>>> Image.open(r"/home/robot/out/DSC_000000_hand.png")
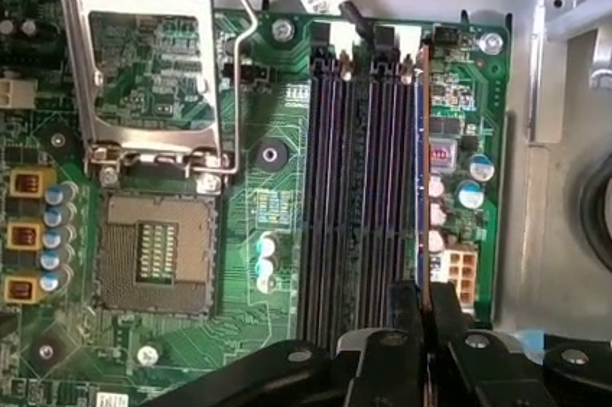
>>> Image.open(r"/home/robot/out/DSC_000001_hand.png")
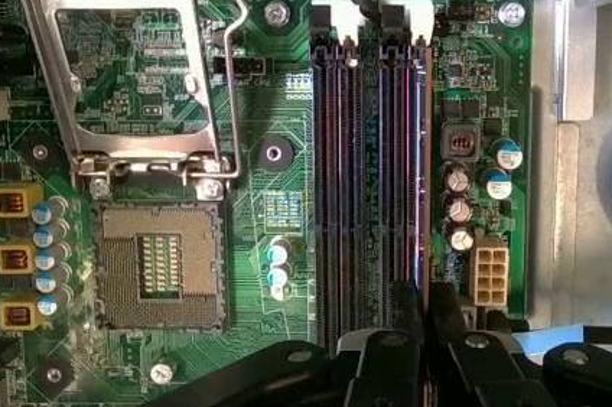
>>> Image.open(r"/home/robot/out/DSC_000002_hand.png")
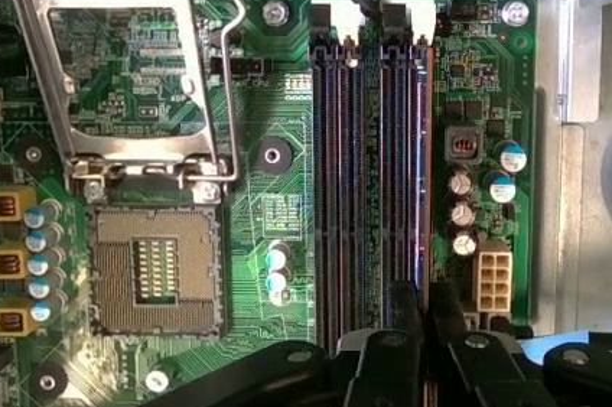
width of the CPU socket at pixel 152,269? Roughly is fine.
4cm

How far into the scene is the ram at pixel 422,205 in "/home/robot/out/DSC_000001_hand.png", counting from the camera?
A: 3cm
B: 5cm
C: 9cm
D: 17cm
D

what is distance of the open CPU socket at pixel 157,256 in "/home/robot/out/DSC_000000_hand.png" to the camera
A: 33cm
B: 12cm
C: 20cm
C

